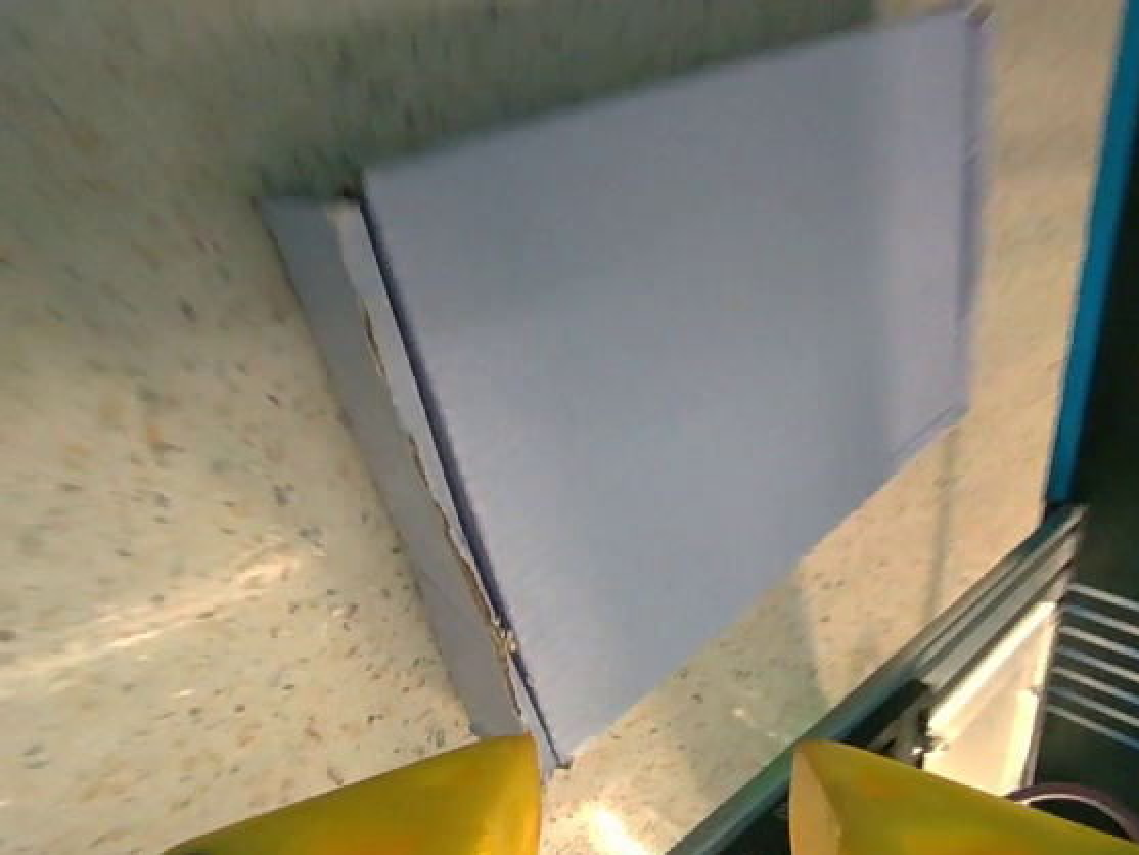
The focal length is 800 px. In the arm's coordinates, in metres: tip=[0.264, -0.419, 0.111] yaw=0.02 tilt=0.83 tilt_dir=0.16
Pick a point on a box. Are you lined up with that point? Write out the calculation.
Box: pixel (675, 369)
Spot straight below the gripper: (297, 536)
Offset right in the picture ≈ 0.076 m
Offset up in the picture ≈ 0.026 m
Picture right, in the arm's axes = (cos(yaw), sin(yaw)) = (cos(0.02), sin(0.02)) = (1.000, 0.020)
Picture up, in the arm's axes = (-sin(yaw), cos(yaw)) = (-0.020, 1.000)
Move = offset right * picture right + offset up * picture up = 0.076 * (1.000, 0.020) + 0.026 * (-0.020, 1.000) = (0.075, 0.028) m
Goal = tip + move = (0.264, -0.419) + (0.075, 0.028) = (0.339, -0.391) m
Distance to move = sqrt(0.075^2 + 0.028^2) = 0.080 m
Lined up (within 0.02 m)? 0.080 >= 0.02, so no
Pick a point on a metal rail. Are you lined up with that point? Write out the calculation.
Metal rail: pixel (859, 716)
Spot straight below the gripper: (297, 536)
Offset right in the picture ≈ 0.236 m
Offset up in the picture ≈ -0.170 m
Picture right, in the arm's axes = (cos(yaw), sin(yaw)) = (cos(0.02), sin(0.02)) = (1.000, 0.020)
Picture up, in the arm's axes = (-sin(yaw), cos(yaw)) = (-0.020, 1.000)
Move = offset right * picture right + offset up * picture up = 0.236 * (1.000, 0.020) + (-0.170) * (-0.020, 1.000) = (0.239, -0.165) m
Goal = tip + move = (0.264, -0.419) + (0.239, -0.165) = (0.503, -0.584) m
Distance to move = sqrt(0.239^2 + (-0.165)^2) = 0.290 m
Lined up (within 0.02 m)? 0.290 >= 0.02, so no
